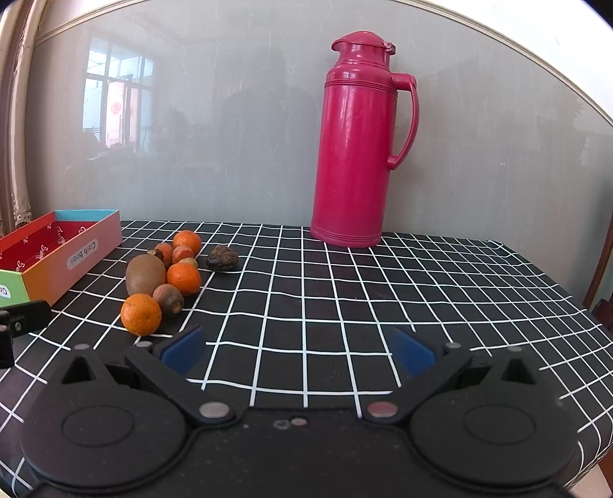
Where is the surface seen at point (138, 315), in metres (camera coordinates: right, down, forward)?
(-0.143, 0.049, 0.221)

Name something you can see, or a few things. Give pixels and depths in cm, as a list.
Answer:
- bare checked tablecloth [345,298]: 33.4 cm
- pink thermos jug [354,153]: 43.7 cm

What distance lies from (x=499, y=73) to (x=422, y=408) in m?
0.778

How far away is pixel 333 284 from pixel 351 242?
14.2 cm

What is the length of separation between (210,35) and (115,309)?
1.788 ft

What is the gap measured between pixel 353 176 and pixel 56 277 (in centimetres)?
45.8

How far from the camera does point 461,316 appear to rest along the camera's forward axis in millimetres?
307

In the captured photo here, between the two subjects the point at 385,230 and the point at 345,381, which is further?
the point at 385,230

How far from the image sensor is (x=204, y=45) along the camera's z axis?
44.0cm

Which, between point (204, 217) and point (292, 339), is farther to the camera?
point (204, 217)

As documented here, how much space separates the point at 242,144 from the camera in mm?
534

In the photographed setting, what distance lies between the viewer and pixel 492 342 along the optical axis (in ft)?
0.847

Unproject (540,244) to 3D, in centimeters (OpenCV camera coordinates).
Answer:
(72.2, -5.0, 62.6)

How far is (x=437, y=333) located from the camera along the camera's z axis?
0.909 ft

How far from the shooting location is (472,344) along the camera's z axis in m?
0.257

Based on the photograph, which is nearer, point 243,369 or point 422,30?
point 243,369

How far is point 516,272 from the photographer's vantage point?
0.438 meters

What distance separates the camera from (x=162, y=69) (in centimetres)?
45.5
